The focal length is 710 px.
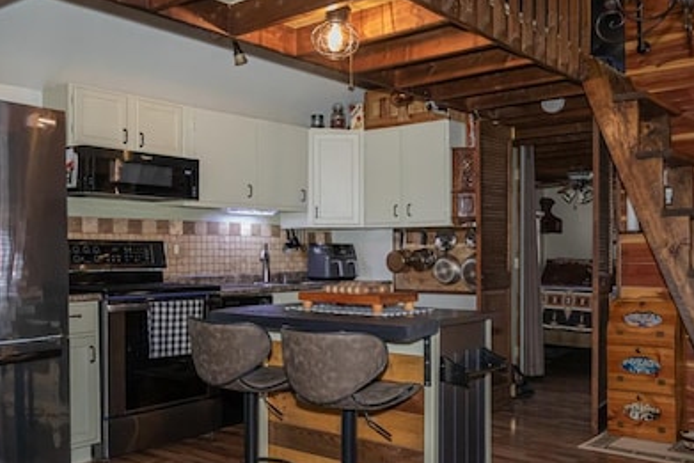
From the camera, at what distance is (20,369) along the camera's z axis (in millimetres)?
3424

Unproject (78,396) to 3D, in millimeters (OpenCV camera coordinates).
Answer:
(-1538, 950, 4038)

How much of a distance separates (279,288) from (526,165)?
9.94 ft

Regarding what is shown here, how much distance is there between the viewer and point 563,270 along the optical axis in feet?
29.7

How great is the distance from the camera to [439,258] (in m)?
5.72

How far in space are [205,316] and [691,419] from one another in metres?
3.21

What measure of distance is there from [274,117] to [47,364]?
9.70 ft

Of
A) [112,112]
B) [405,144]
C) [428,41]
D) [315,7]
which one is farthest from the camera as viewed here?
[405,144]

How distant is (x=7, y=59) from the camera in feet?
14.0

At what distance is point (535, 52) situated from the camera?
3593 millimetres

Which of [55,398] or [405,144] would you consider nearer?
[55,398]

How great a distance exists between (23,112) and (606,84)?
3.07 metres

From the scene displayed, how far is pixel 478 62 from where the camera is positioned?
4.01 m

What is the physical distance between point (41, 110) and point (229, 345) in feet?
5.36

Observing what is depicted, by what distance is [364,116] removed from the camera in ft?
19.3

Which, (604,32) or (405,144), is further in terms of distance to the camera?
(405,144)

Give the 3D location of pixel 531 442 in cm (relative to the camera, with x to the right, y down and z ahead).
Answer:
(119, 136, 443)

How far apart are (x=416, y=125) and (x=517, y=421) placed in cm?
235

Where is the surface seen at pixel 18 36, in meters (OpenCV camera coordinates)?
(-1.83, -1.08, 4.09)

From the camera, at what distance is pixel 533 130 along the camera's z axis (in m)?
5.92

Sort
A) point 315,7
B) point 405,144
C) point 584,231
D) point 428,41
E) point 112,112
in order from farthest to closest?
point 584,231, point 405,144, point 112,112, point 428,41, point 315,7

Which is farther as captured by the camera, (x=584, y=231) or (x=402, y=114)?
(x=584, y=231)

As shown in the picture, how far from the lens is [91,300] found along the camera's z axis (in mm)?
4123
